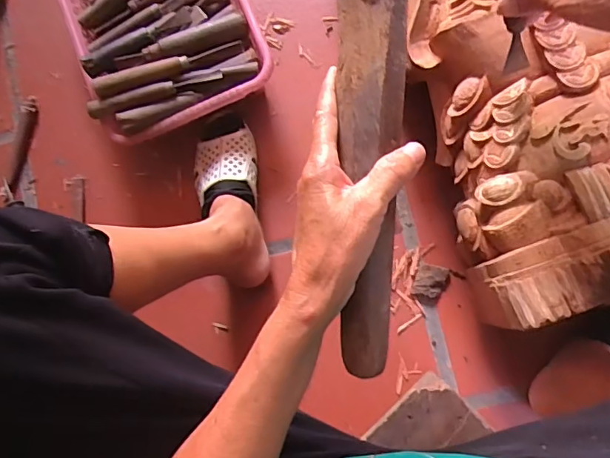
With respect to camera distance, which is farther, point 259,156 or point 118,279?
point 259,156

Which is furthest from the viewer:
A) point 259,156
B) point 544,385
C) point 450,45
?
point 259,156

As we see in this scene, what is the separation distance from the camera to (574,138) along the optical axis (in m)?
0.43

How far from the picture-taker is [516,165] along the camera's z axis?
1.505 feet

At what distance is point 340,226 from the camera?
0.30 meters

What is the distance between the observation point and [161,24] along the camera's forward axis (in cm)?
62.9

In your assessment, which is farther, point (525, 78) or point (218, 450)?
point (525, 78)

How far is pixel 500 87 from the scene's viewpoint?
48.2 cm

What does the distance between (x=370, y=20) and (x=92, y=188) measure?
20.82 inches

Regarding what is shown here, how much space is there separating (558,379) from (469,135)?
29.3 cm

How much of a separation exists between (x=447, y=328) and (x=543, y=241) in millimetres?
223

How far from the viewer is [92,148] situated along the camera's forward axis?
0.72 meters

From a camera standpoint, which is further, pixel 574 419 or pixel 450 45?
pixel 450 45

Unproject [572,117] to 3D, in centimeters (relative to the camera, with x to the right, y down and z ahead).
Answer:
(23.8, -9.9, 43.3)

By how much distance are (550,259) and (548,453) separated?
15.8 cm

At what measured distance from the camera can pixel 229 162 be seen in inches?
24.86

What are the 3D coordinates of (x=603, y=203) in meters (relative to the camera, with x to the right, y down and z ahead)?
(0.256, -0.022, 0.418)

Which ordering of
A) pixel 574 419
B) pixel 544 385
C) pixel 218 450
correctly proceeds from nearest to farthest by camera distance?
1. pixel 218 450
2. pixel 574 419
3. pixel 544 385

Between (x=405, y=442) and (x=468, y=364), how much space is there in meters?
0.14

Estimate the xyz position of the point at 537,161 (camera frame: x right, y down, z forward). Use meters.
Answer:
(0.213, -0.061, 0.446)

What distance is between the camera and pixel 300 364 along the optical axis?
0.32 meters

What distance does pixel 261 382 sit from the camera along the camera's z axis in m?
0.31

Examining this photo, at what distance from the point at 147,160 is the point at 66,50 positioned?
0.743ft
